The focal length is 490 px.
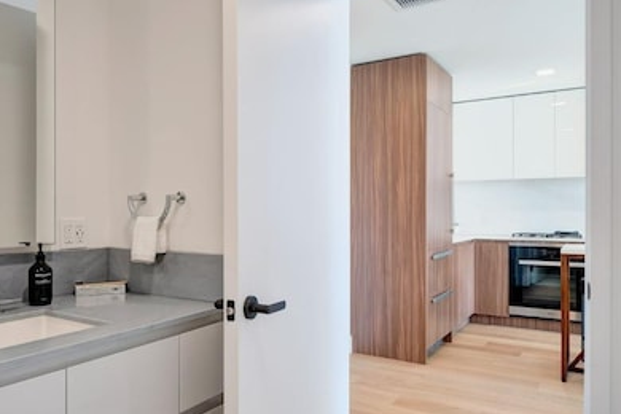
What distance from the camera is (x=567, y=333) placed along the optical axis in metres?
3.37

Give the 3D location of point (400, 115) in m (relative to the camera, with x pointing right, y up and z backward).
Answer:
(0.68, 0.70, -3.90)

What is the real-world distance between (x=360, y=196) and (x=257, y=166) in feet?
9.09

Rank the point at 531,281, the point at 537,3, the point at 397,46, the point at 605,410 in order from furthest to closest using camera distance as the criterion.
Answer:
the point at 531,281 > the point at 397,46 > the point at 537,3 > the point at 605,410

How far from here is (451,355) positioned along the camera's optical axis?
403 cm

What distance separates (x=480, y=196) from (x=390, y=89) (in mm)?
2498

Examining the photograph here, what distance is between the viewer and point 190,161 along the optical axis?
1794 millimetres

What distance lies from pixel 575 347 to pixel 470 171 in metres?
2.07

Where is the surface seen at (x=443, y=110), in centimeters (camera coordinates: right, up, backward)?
(109, 80, -424)

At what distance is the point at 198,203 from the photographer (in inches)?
69.9

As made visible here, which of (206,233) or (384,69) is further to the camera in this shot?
(384,69)

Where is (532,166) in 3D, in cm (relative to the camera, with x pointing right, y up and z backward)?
(222, 40, -521)

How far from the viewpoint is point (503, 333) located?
15.8 ft

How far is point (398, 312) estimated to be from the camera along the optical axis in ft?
12.6

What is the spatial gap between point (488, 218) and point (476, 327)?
1.38m

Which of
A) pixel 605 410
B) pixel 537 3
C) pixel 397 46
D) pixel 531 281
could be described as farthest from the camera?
pixel 531 281

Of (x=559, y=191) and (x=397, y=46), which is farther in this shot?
(x=559, y=191)

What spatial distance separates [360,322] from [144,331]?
284 cm

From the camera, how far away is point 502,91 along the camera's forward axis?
5208 mm

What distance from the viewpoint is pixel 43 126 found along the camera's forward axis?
5.73 ft

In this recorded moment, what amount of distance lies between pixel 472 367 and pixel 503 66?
95.8 inches

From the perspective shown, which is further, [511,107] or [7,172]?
[511,107]

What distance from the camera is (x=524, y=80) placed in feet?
15.6
